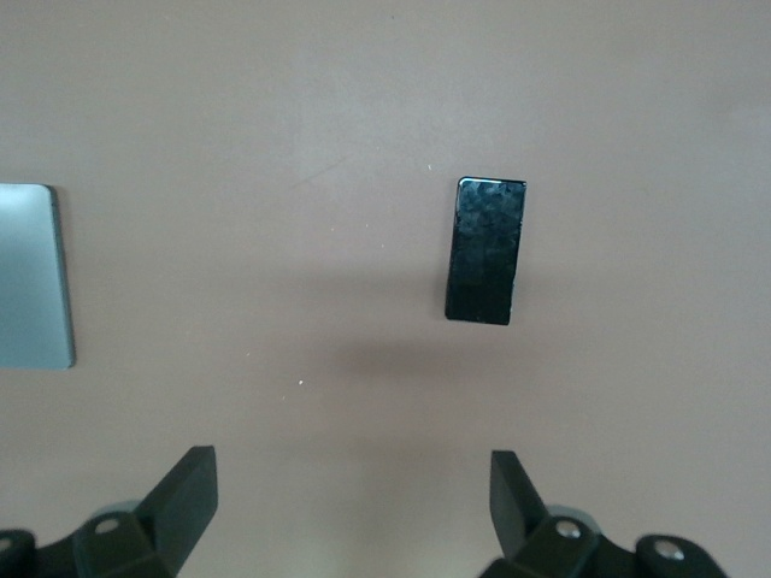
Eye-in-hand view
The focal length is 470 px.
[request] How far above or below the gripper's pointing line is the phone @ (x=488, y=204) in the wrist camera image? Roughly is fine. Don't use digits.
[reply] One hundred thirteen millimetres up.
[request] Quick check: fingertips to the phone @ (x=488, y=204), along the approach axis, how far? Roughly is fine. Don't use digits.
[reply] Three hundred forty-five millimetres.
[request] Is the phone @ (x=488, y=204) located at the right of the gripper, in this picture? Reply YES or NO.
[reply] YES.
